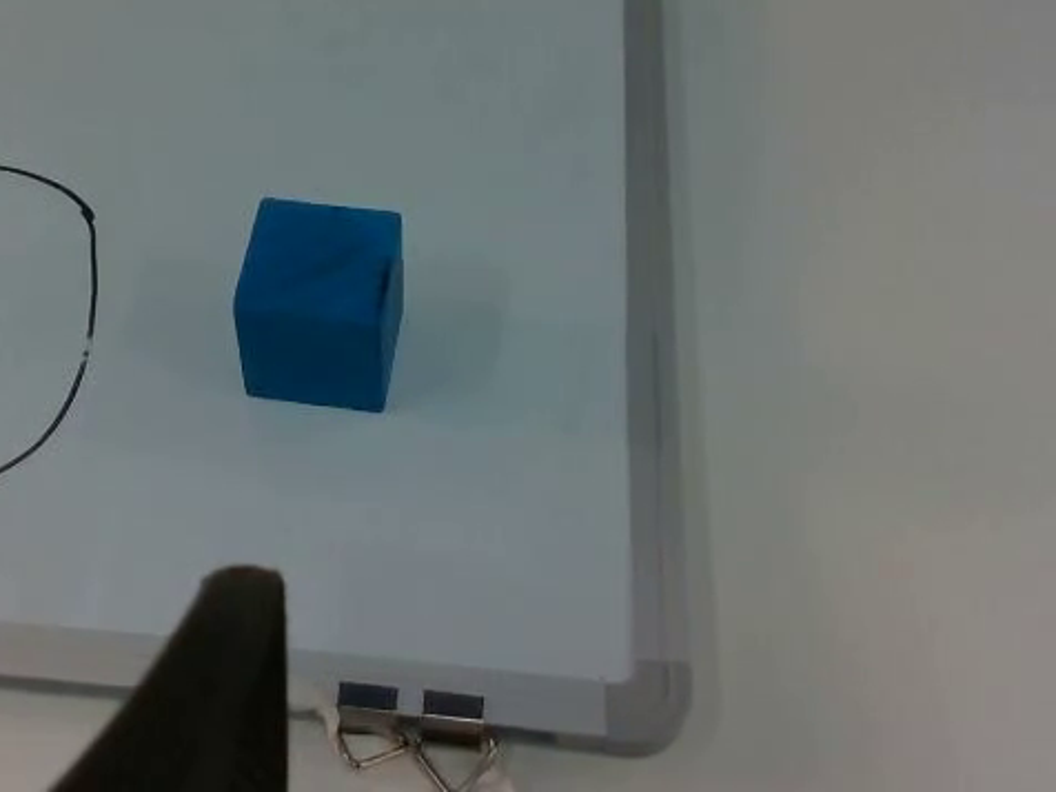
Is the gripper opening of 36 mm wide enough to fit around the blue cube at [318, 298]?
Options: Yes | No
No
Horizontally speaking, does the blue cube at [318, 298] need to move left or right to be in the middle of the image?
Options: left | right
right
